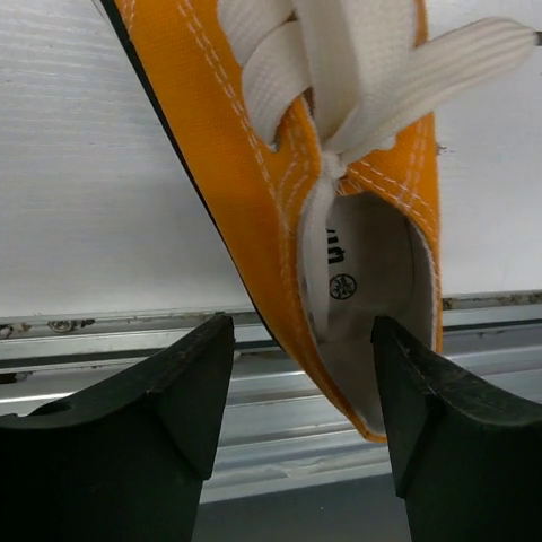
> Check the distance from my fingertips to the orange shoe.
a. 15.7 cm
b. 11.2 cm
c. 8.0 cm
c
